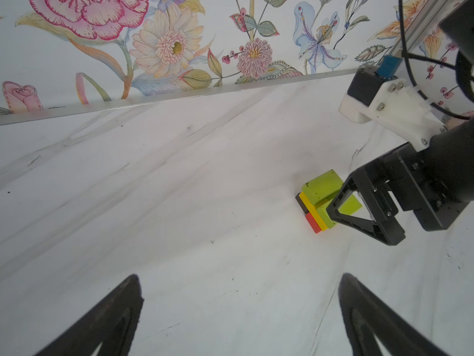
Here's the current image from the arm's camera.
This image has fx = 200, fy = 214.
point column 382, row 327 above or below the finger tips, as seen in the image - below
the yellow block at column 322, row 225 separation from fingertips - 23.5 cm
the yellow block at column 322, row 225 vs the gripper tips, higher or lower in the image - higher
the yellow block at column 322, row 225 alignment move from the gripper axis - 12.2 cm right and 11.1 cm down
